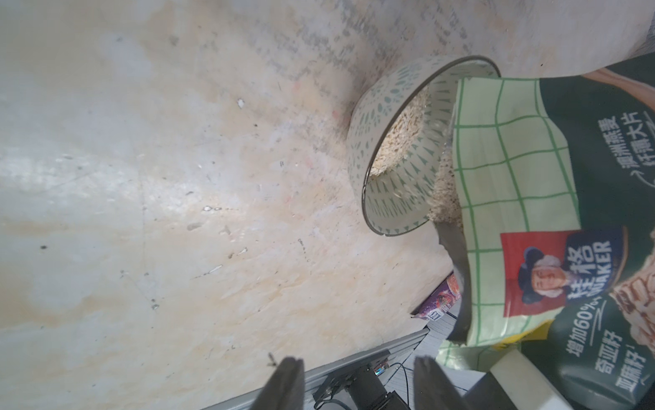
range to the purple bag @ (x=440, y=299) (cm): 55.4
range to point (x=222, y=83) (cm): 14.2
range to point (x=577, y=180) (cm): 11.3
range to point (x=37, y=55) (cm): 10.6
